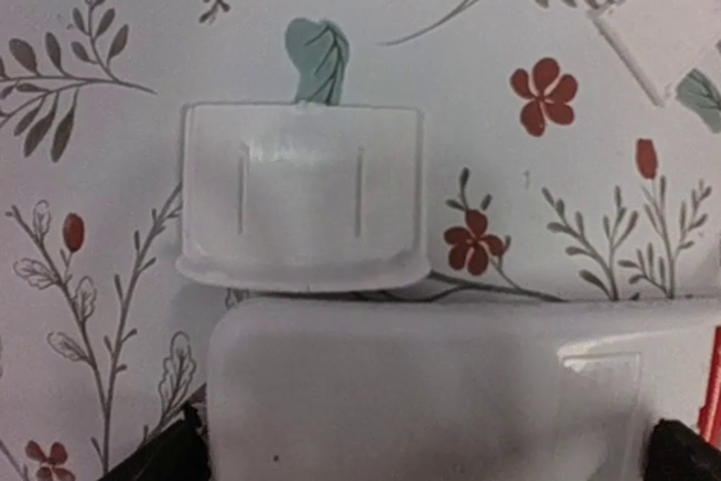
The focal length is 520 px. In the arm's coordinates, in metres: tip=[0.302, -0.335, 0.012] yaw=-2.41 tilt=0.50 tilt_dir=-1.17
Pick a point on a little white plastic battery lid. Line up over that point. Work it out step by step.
Little white plastic battery lid: pixel (301, 195)
Spot straight below the gripper: (426, 455)
Error right in the picture ≈ -0.024 m
Error up in the picture ≈ 0.051 m
Picture right, in the arm's axes = (cos(yaw), sin(yaw)) = (cos(-2.41), sin(-2.41)) = (-0.744, -0.668)
Picture up, in the arm's axes = (-sin(yaw), cos(yaw)) = (0.668, -0.744)
Move = error right * picture right + error up * picture up = -0.024 * (-0.744, -0.668) + 0.051 * (0.668, -0.744) = (0.052, -0.022) m
New position = tip + move = (0.302, -0.335) + (0.052, -0.022) = (0.354, -0.357) m
Length of the move = sqrt(0.052^2 + (-0.022)^2) = 0.056 m
Lined up before the move (within 0.02 m)? 0.056 >= 0.02, so no
